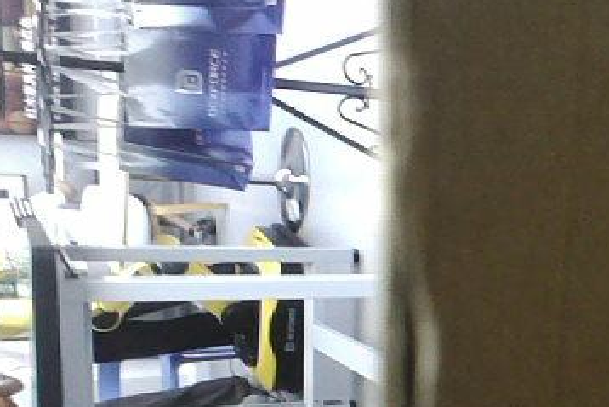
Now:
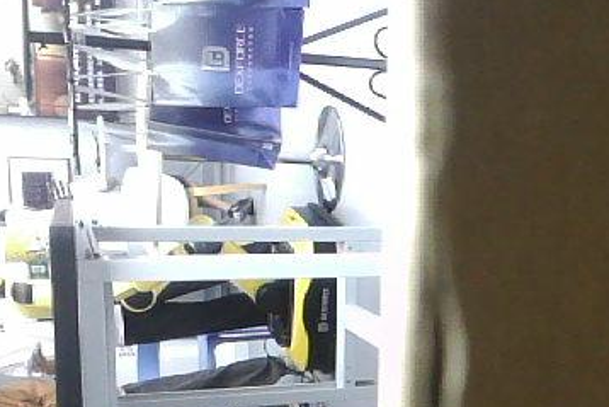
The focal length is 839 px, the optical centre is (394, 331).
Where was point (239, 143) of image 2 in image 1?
[210, 165]
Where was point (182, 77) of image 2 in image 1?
[157, 99]
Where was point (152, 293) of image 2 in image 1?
[117, 313]
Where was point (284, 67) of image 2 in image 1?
[257, 91]
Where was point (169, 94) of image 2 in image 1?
[143, 116]
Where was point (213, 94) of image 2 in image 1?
[187, 116]
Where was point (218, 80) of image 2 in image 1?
[192, 103]
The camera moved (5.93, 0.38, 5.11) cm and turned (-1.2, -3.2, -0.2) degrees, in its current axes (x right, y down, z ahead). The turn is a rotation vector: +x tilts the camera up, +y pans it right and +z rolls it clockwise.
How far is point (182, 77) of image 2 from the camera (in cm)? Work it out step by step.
In image 1: (157, 99)
Lens distortion: small
Without the rotation = (157, 99) rotated by (1.2, 3.2, 0.2) degrees = (206, 83)
Shift in x = 206 − 182 = 24 px
Pixels from centre = 206 − 394 = -188 px
Depth = (focal length × move right − pixels from centre × move ahead) ÷ shift = (839 × 5.93 − (-188) × 5.11) ÷ 24 = (4975.27 − (-960.68)) ÷ 24 = 5935.95 ÷ 24 = 247.3 cm
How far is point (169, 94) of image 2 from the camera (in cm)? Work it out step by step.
In image 1: (143, 116)
Lens distortion: small
Without the rotation = (143, 116) rotated by (1.2, 3.2, 0.2) degrees = (193, 100)
Shift in x = 193 − 169 = 24 px
Pixels from centre = 193 − 394 = -201 px
Depth = (focal length × move right − pixels from centre × move ahead) ÷ shift = (839 × 5.93 − (-201) × 5.11) ÷ 24 = (4975.27 − (-1027.11)) ÷ 24 = 6002.38 ÷ 24 = 250.1 cm
